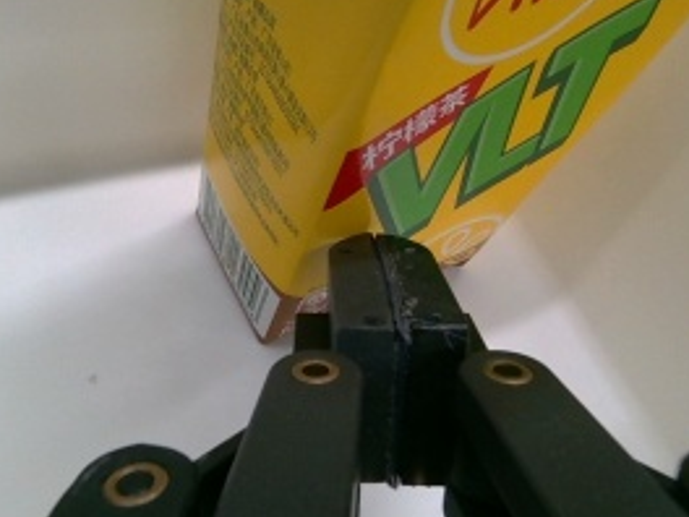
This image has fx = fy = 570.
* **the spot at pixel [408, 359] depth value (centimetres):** 7.7
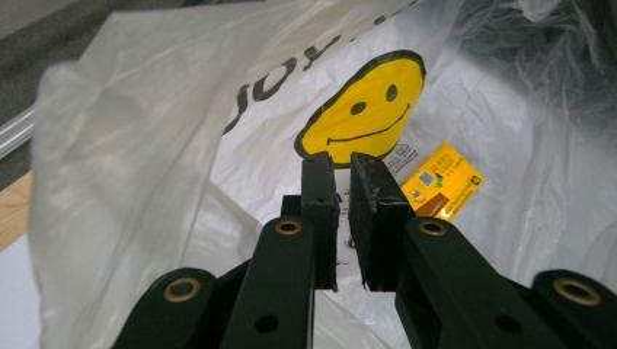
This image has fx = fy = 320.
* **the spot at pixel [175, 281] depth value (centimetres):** 6.1
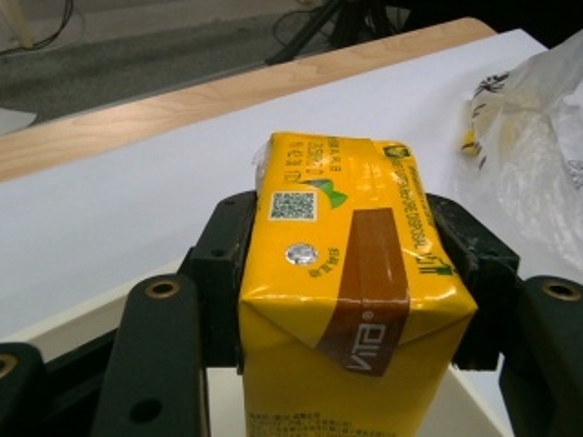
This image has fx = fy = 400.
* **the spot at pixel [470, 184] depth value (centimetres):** 33.6
